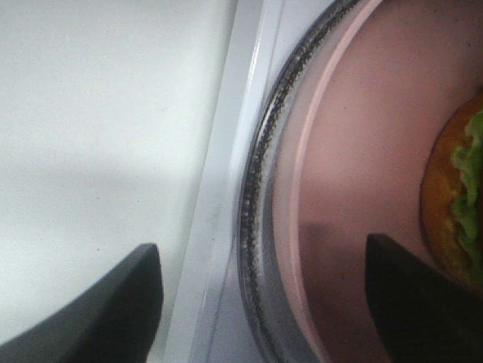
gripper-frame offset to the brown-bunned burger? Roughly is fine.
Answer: 84 millimeters to the right, then 3 millimeters up, then 44 millimeters forward.
